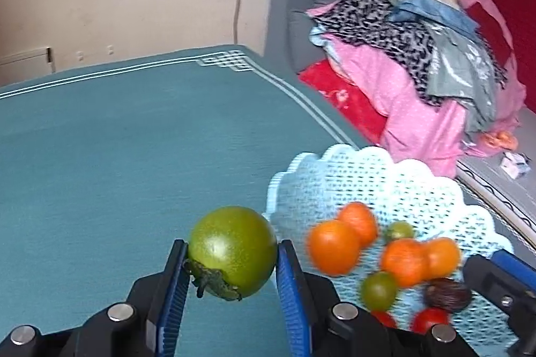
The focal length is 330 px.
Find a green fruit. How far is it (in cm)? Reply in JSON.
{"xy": [232, 243], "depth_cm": 10.7}
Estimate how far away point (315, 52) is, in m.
1.545
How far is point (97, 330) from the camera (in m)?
0.069
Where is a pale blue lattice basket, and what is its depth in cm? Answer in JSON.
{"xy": [306, 195], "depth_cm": 25.4}
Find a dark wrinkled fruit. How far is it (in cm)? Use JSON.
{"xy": [446, 294], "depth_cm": 18.9}
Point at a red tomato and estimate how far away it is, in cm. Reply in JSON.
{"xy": [431, 316], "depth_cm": 17.8}
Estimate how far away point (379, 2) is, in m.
1.357
